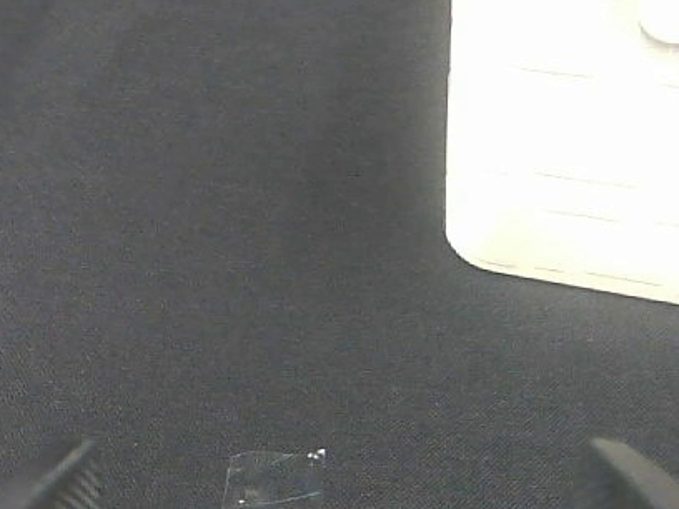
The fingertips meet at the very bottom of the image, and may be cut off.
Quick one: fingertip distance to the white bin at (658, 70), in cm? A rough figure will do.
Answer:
26 centimeters.
